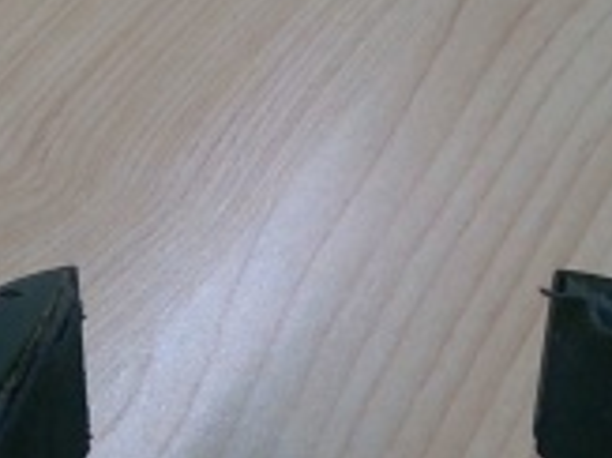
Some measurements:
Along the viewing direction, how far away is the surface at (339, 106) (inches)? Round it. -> About 7 in.
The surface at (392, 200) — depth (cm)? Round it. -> About 17 cm.
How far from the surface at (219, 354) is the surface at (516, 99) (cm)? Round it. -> About 9 cm.
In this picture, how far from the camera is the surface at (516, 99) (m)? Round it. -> About 0.19 m.
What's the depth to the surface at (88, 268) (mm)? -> About 154 mm.
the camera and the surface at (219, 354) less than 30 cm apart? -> Yes.
